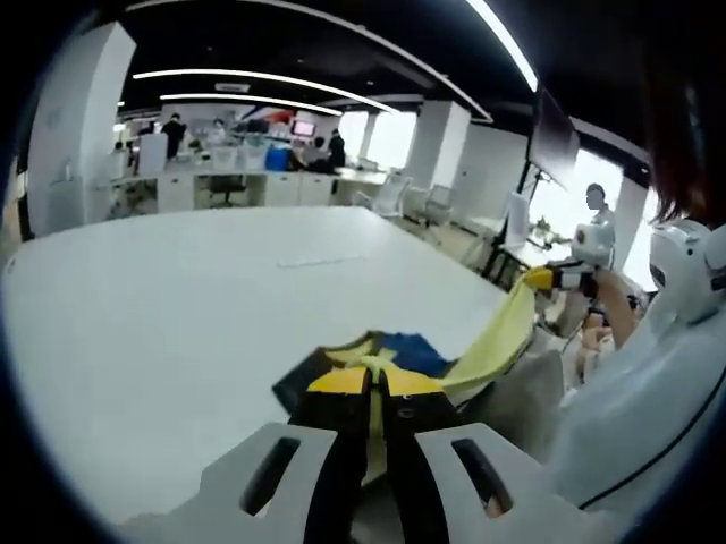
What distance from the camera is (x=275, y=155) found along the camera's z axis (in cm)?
226.1

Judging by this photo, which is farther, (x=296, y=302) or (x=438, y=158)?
(x=438, y=158)

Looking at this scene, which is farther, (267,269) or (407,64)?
(407,64)

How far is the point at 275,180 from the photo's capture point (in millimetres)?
2263

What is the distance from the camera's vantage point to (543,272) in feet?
1.018

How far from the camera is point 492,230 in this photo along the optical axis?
7.197 feet

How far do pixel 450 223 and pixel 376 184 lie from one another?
277.5 cm

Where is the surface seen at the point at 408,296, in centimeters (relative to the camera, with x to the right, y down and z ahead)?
(10.6, 8.9, 68.9)

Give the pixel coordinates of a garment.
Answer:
[499,334]

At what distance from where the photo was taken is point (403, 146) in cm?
536.9

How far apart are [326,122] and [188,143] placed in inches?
154.96

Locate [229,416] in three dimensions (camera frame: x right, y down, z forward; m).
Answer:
(-0.209, 0.221, 0.254)

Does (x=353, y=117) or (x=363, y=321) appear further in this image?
(x=353, y=117)

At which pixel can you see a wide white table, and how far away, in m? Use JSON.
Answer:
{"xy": [193, 295], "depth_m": 0.449}

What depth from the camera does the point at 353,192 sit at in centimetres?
331.2

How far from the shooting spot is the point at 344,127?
6311 millimetres

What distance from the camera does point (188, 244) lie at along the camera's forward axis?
63.0 cm

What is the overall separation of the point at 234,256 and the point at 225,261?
3.9 cm

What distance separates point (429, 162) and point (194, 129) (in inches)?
240.72
